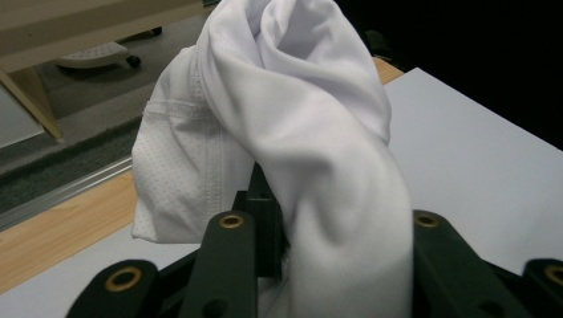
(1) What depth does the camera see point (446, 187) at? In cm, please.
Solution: 37.1 centimetres
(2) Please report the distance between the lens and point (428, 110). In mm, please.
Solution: 461 millimetres
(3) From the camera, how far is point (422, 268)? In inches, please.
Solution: 2.4 inches
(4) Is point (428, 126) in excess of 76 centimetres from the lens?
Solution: No
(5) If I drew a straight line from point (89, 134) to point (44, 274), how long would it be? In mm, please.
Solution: 1155 millimetres
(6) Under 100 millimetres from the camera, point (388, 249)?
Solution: Yes
